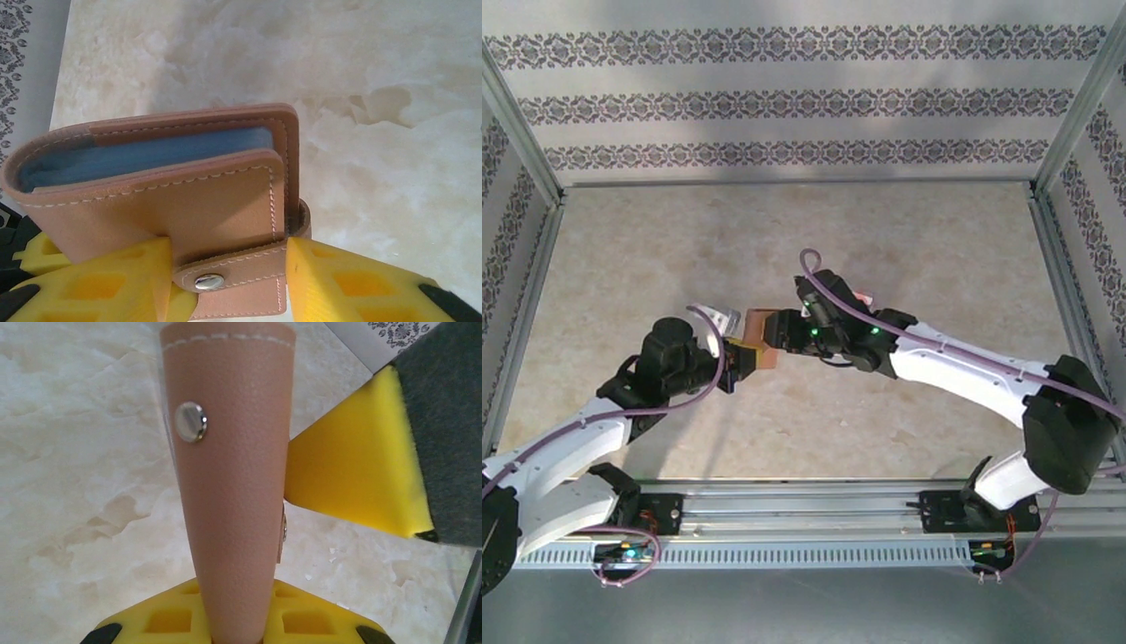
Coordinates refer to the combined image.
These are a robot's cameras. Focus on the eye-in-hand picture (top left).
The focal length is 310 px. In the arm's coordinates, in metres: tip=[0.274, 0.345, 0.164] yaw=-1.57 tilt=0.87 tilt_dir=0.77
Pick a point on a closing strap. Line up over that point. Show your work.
Closing strap: at (236, 278)
Spot straight below the gripper: (229, 252)
Offset right in the picture: about -0.007 m (as if seen from straight overhead; perspective puts the point's pixel right of the landing spot)
Offset up in the picture: about -0.011 m
Picture right, in the arm's axes = (cos(yaw), sin(yaw)) = (cos(-1.57), sin(-1.57)) = (0.001, -1.000)
Picture up, in the arm's axes = (-sin(yaw), cos(yaw)) = (1.000, 0.001)
Move = offset right * picture right + offset up * picture up = -0.007 * (0.001, -1.000) + (-0.011) * (1.000, 0.001) = (-0.011, 0.007) m
Target = tip + move = (0.274, 0.345) + (-0.011, 0.007) = (0.263, 0.352) m
Distance to move = sqrt((-0.011)^2 + 0.007^2) = 0.013 m
Lined up before moving (within 0.02 m)? 0.013 < 0.02, so yes
